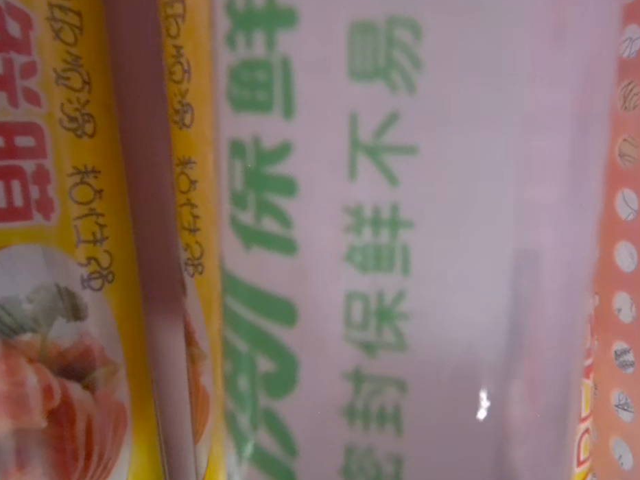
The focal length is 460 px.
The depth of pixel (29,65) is 105 mm.
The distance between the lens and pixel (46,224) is 110 mm.
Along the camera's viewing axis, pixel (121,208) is 122 mm out.
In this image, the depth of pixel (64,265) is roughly 112 mm.
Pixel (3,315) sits 109 mm from the camera.
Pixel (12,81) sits 104 mm from the camera.
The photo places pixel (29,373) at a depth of 111 mm.
